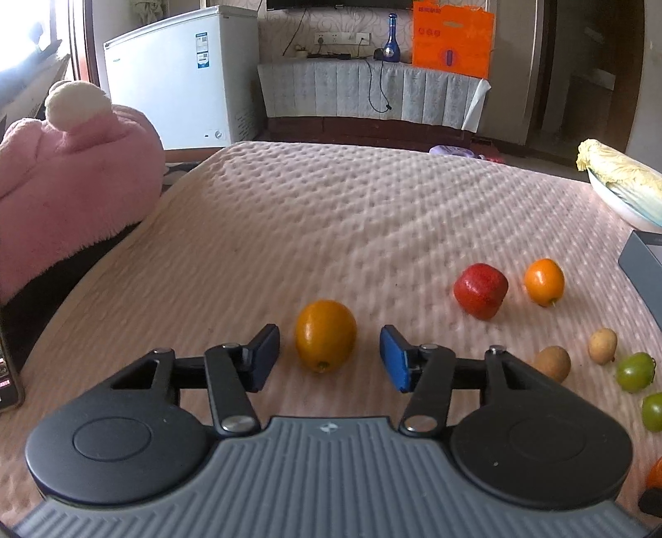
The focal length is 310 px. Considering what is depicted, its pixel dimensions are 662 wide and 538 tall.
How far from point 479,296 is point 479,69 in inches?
63.12

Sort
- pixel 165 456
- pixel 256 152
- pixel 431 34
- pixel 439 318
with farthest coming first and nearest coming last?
pixel 431 34 > pixel 256 152 > pixel 439 318 > pixel 165 456

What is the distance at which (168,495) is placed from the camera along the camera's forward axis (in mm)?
37

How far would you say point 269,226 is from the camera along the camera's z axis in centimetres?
25.9

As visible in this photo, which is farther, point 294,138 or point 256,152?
point 294,138

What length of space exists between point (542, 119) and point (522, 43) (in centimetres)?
165.0

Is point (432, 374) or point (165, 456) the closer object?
point (165, 456)

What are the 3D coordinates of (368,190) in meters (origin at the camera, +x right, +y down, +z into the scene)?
(0.039, -0.071, 0.312)

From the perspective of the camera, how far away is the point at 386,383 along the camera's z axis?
5.96 inches

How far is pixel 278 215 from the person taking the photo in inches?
10.74

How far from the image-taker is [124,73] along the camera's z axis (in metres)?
1.233

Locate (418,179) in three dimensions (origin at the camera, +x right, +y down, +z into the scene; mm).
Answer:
(100, -90, 334)

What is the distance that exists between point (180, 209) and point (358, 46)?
1883mm

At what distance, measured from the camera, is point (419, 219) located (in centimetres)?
27.2

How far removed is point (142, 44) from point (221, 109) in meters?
0.650

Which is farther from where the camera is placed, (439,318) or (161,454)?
(439,318)

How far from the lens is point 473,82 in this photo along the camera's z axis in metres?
1.268

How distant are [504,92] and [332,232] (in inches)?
80.32

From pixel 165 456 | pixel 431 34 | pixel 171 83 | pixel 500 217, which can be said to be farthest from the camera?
pixel 171 83

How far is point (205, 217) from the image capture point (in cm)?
27.3

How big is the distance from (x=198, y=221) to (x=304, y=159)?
164 mm

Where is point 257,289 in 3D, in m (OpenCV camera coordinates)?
(-0.049, 0.020, 0.203)

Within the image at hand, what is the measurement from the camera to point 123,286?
200 mm
